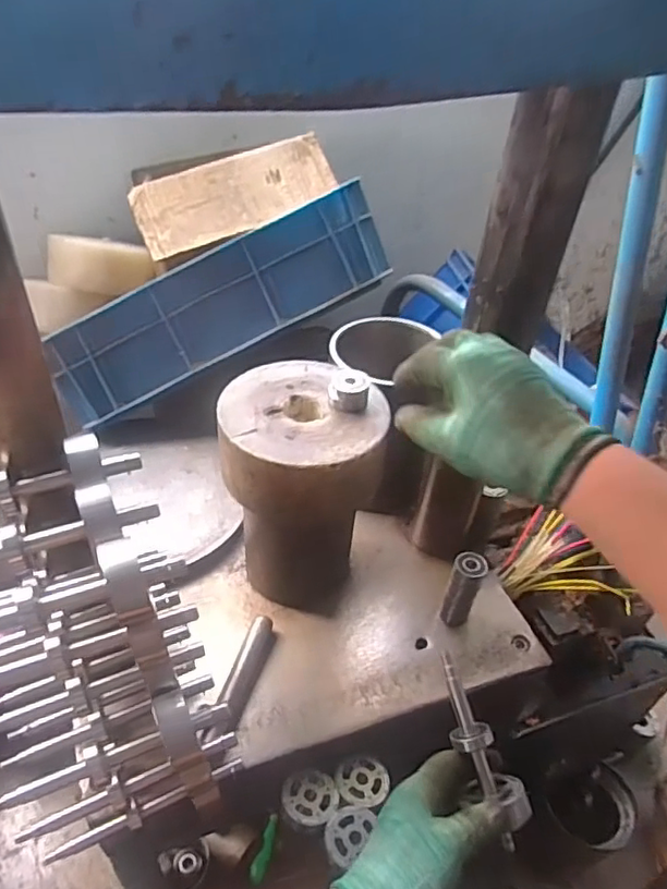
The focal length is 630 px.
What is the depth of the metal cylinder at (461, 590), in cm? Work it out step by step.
Edge pixels: (477, 553), (445, 626)
Physical span ≈ 8.2 cm
Span in pixels = √((477 − 445)² + (626 − 553)²) = 80 px
Depth = focal length × physical span / span in pixels = 630 × 8.2 / 80 = 64.6 cm
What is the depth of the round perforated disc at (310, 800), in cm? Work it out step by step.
Edge pixels: (310, 768), (310, 830)
Physical span ≈ 5.7 cm
Span in pixels = 830 − 768 = 62 px
Depth = focal length × physical span / span in pixels = 630 × 5.7 / 62 = 57.9 cm
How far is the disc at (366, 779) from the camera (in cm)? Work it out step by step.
Edge pixels: (334, 780), (391, 780)
Physical span ≈ 5.3 cm
Span in pixels = 391 − 334 = 57 px
Depth = focal length × physical span / span in pixels = 630 × 5.3 / 57 = 58.6 cm
